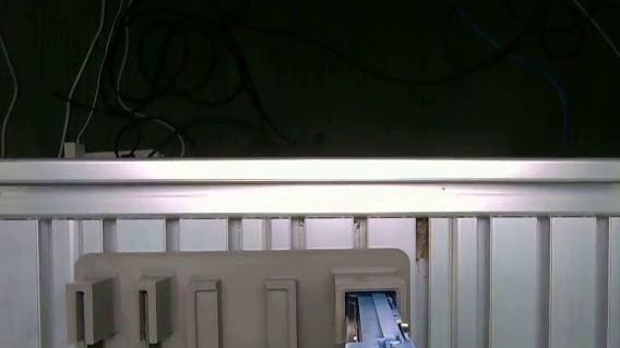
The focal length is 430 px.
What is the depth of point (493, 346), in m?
0.281
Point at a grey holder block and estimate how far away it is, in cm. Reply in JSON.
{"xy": [88, 298], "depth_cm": 24.1}
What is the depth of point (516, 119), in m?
1.116
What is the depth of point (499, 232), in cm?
28.0
